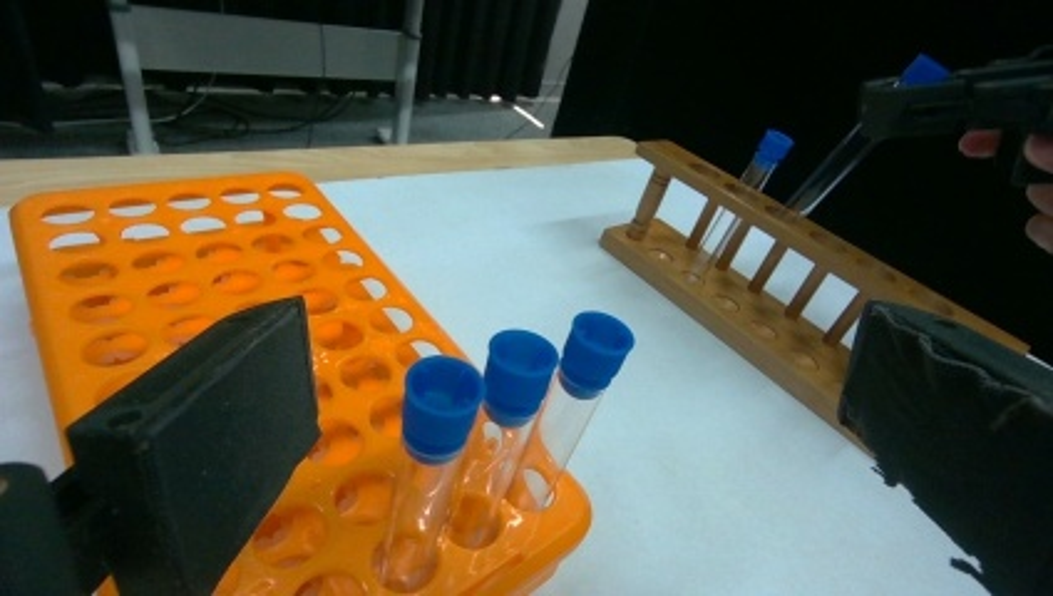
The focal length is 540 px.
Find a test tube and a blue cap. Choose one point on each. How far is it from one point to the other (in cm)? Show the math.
Test tube: at (525, 356), depth ≈ 12.5 cm
Blue cap: at (443, 381), depth ≈ 11.3 cm
Offset in the image plane ≈ 1.8 cm
Depth offset = 12.5 - 11.3 = 1.2 cm
Straight-line distance = √(offset in the image plane² + depth offset²) = √(1.8² + 1.2²) = 2.2 cm
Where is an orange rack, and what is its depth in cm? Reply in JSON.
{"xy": [147, 257], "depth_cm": 21.8}
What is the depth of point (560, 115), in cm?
161.0
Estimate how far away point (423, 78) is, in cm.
226.1
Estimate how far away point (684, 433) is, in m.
0.281
